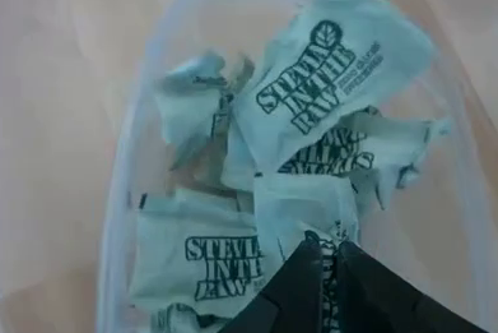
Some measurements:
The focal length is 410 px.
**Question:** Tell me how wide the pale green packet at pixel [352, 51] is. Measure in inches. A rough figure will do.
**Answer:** 1 inch

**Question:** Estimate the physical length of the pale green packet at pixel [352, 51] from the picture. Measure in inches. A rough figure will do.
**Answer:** 2 inches

